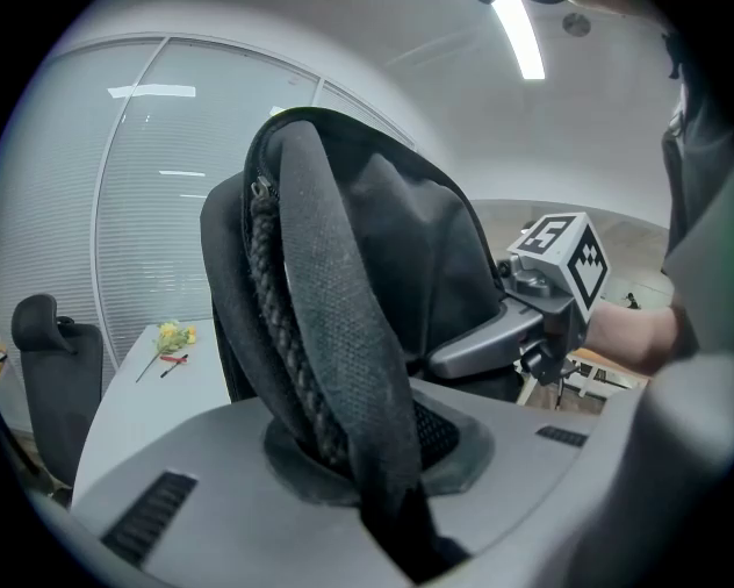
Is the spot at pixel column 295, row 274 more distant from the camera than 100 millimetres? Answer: No.
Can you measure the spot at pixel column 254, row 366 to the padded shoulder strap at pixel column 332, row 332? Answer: Approx. 42 millimetres.
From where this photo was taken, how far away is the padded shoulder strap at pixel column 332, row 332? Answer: Approx. 59 millimetres.
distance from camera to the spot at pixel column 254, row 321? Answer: Approx. 71 millimetres.
